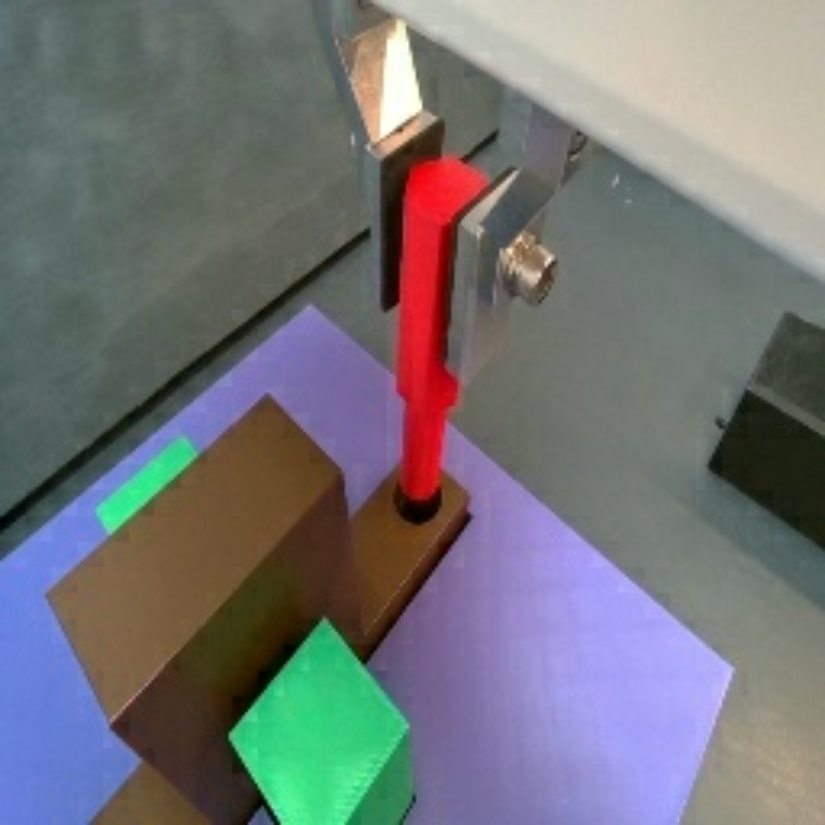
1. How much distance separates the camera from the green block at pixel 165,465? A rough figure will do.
The estimated depth of the green block at pixel 165,465 from the camera is 15 centimetres.
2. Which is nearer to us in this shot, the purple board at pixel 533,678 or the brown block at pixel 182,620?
Looking at the purple board at pixel 533,678 and the brown block at pixel 182,620, the camera sits closer to the brown block.
